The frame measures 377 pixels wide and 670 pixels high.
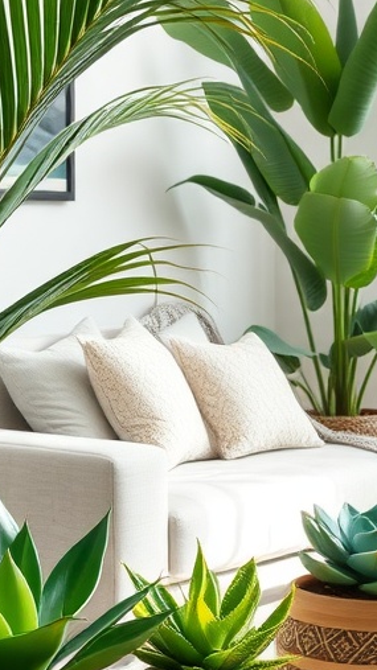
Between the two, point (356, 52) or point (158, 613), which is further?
point (356, 52)

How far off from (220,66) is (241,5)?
0.44m

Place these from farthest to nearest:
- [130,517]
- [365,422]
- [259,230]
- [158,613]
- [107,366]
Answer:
[259,230], [365,422], [107,366], [130,517], [158,613]

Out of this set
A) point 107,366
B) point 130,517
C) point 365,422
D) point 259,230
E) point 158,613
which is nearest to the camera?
point 158,613

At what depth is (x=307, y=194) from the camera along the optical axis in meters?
4.26

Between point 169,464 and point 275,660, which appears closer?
point 275,660

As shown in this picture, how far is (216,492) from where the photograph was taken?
3490 mm

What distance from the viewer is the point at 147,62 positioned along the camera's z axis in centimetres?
496

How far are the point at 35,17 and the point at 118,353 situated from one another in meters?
2.25

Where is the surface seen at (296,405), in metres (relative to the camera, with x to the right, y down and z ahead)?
(0.34, 0.22, 4.33)

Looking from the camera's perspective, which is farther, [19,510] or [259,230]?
[259,230]

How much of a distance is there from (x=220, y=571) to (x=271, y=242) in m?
2.35

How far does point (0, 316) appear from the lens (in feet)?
5.97

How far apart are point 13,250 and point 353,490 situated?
1349 millimetres

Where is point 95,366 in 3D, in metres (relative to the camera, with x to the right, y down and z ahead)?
(-0.26, 0.09, 3.75)

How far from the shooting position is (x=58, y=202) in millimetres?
4575

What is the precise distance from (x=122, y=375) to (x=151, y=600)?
1.83m

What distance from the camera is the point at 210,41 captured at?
478 cm

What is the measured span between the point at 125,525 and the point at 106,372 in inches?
26.9

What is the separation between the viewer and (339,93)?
185 inches

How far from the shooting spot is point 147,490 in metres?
3.22

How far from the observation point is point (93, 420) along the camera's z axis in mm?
3760

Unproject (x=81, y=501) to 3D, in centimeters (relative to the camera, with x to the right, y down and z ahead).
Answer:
(-25, 39, 319)
